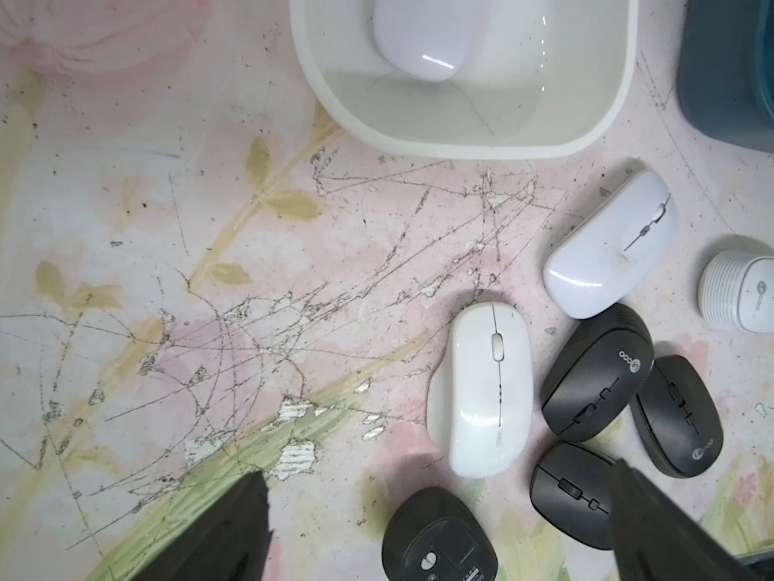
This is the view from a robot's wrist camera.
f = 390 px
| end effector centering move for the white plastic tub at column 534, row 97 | 6.1 cm to the right / 7.2 cm up |
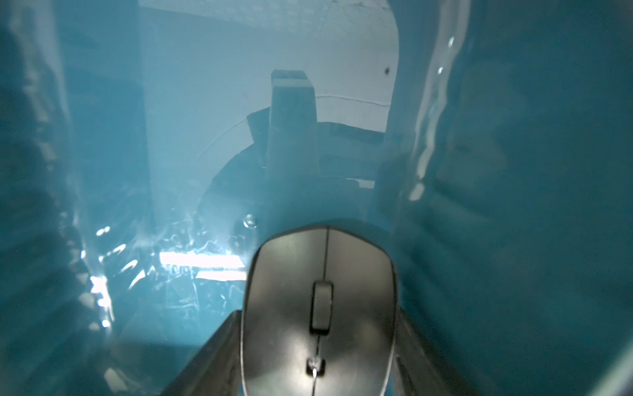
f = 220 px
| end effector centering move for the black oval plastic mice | 0.2 cm to the right / 1.8 cm up |
